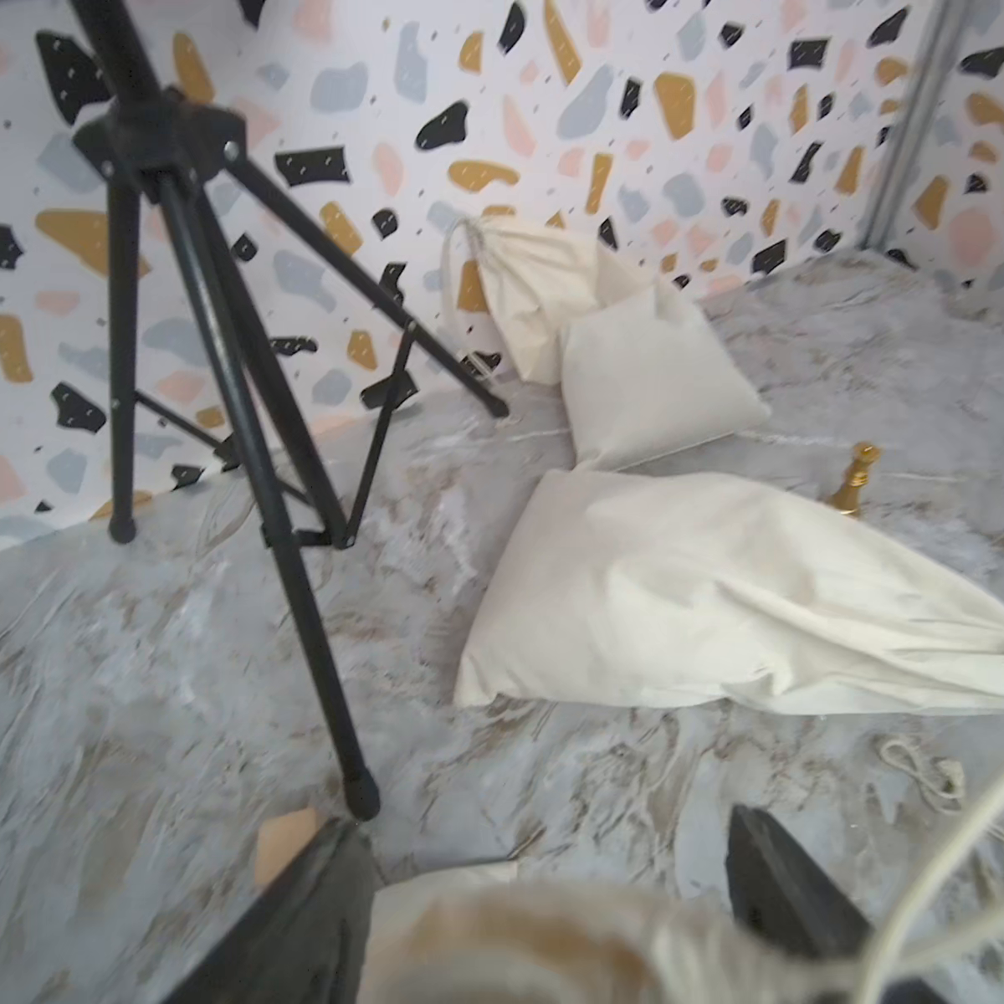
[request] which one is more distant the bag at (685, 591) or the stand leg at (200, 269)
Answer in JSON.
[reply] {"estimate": "bag"}
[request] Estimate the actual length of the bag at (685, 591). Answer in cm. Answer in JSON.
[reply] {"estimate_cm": 26.0}
